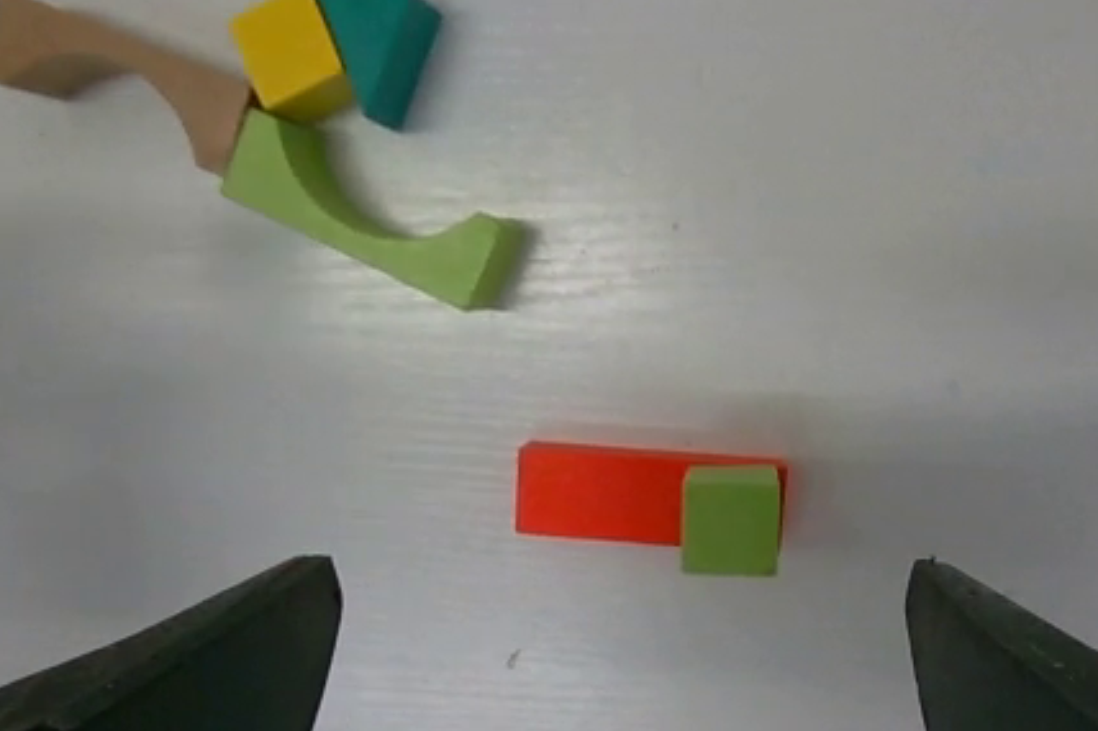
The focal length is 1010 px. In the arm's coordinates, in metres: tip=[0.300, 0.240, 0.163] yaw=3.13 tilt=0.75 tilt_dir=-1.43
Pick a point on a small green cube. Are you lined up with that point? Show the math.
Small green cube: pixel (732, 501)
Where the gripper would land if it went straight down: (700, 478)
Error right in the image ≈ 0.008 m
Error up in the image ≈ -0.006 m
Image right, in the arm's axes = (cos(yaw), sin(yaw)) = (cos(3.13), sin(3.13)) = (-1.000, 0.012)
Image up, in the arm's axes = (-sin(yaw), cos(yaw)) = (-0.012, -1.000)
Move = error right * image right + error up * image up = 0.008 * (-1.000, 0.012) + (-0.006) * (-0.012, -1.000) = (-0.008, 0.006) m
Target = tip + move = (0.300, 0.240) + (-0.008, 0.006) = (0.292, 0.246) m
Length of the move = sqrt((-0.008)^2 + 0.006^2) = 0.010 m
Lined up (within 0.02 m)? 0.010 < 0.02, so yes
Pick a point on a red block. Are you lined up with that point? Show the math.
Red block: pixel (586, 491)
Where the gripper would land if it went straight down: (700, 478)
Error right in the image ≈ -0.035 m
Error up in the image ≈ -0.007 m
Image right, in the arm's axes = (cos(yaw), sin(yaw)) = (cos(3.13), sin(3.13)) = (-1.000, 0.012)
Image up, in the arm's axes = (-sin(yaw), cos(yaw)) = (-0.012, -1.000)
Move = error right * image right + error up * image up = -0.035 * (-1.000, 0.012) + (-0.007) * (-0.012, -1.000) = (0.035, 0.007) m
Target = tip + move = (0.300, 0.240) + (0.035, 0.007) = (0.335, 0.247) m
Length of the move = sqrt(0.035^2 + 0.007^2) = 0.036 m
Lined up (within 0.02 m)? 0.036 >= 0.02, so no
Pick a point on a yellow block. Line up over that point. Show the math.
Yellow block: pixel (293, 67)
Where the gripper would land if it went straight down: (700, 478)
Error right in the image ≈ -0.106 m
Error up in the image ≈ 0.105 m
Image right, in the arm's axes = (cos(yaw), sin(yaw)) = (cos(3.13), sin(3.13)) = (-1.000, 0.012)
Image up, in the arm's axes = (-sin(yaw), cos(yaw)) = (-0.012, -1.000)
Move = error right * image right + error up * image up = -0.106 * (-1.000, 0.012) + 0.105 * (-0.012, -1.000) = (0.105, -0.106) m
Target = tip + move = (0.300, 0.240) + (0.105, -0.106) = (0.405, 0.134) m
Length of the move = sqrt(0.105^2 + (-0.106)^2) = 0.149 m
Lined up already (within 0.02 m)? 0.149 >= 0.02, so no
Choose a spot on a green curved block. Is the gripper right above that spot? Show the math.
Green curved block: pixel (278, 175)
Where the gripper would land if it went straight down: (700, 478)
Error right in the image ≈ -0.113 m
Error up in the image ≈ 0.078 m
Image right, in the arm's axes = (cos(yaw), sin(yaw)) = (cos(3.13), sin(3.13)) = (-1.000, 0.012)
Image up, in the arm's axes = (-sin(yaw), cos(yaw)) = (-0.012, -1.000)
Move = error right * image right + error up * image up = -0.113 * (-1.000, 0.012) + 0.078 * (-0.012, -1.000) = (0.112, -0.079) m
Target = tip + move = (0.300, 0.240) + (0.112, -0.079) = (0.412, 0.161) m
Length of the move = sqrt(0.112^2 + (-0.079)^2) = 0.137 m
Lined up (within 0.02 m)? 0.137 >= 0.02, so no
